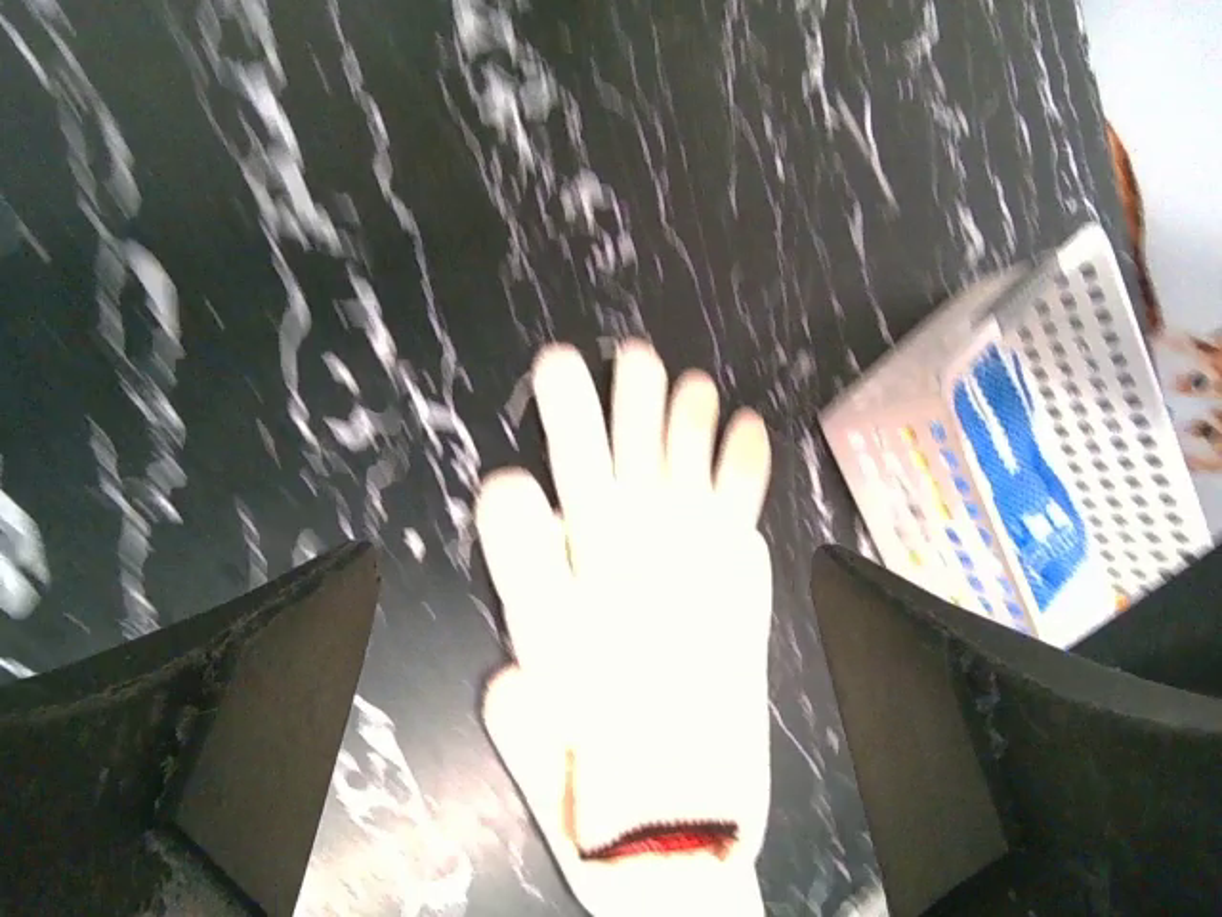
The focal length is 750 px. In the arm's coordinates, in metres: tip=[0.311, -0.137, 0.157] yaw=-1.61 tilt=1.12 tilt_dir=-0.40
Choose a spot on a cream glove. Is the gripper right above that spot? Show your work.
Cream glove: at (625, 717)
Going straight down, the gripper lands at: (355, 559)
Error right in the image ≈ 0.107 m
Error up in the image ≈ -0.064 m
Image right, in the arm's axes = (cos(yaw), sin(yaw)) = (cos(-1.61), sin(-1.61)) = (-0.039, -0.999)
Image up, in the arm's axes = (-sin(yaw), cos(yaw)) = (0.999, -0.039)
Move = error right · image right + error up · image up = 0.107 · (-0.039, -0.999) + (-0.064) · (0.999, -0.039) = (-0.068, -0.104) m
Goal = tip + move = (0.311, -0.137) + (-0.068, -0.104) = (0.243, -0.241) m
Distance to move = √((-0.068)² + (-0.104)²) = 0.124 m
Lined up (within 0.02 m)? 0.124 ≥ 0.02, so no
